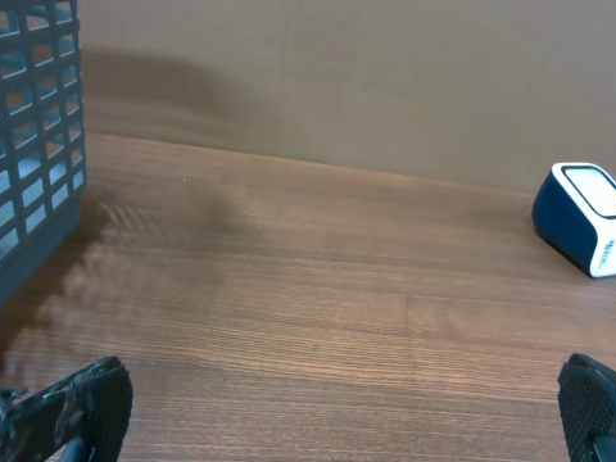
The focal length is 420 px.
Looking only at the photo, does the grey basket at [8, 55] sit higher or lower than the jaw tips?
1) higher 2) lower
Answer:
1
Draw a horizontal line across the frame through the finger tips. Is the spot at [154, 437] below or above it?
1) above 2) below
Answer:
2
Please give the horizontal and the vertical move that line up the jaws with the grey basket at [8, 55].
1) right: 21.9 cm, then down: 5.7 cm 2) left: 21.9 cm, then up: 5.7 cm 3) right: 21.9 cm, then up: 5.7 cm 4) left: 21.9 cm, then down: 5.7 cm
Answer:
2
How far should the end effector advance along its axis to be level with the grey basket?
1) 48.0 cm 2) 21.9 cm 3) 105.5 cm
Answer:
2
